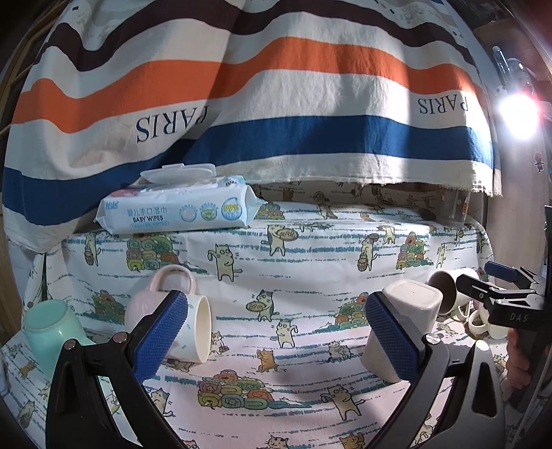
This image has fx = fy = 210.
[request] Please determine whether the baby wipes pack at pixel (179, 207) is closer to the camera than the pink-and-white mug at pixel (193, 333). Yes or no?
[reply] no
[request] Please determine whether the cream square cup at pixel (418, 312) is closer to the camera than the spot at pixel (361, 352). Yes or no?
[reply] yes
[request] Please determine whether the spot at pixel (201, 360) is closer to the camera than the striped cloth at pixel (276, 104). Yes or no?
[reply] yes
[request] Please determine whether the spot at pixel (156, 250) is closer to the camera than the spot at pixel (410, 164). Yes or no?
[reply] yes
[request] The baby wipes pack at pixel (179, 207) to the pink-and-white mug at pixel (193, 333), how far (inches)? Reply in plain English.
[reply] Straight-line distance, the baby wipes pack at pixel (179, 207) to the pink-and-white mug at pixel (193, 333): 5.3 in.
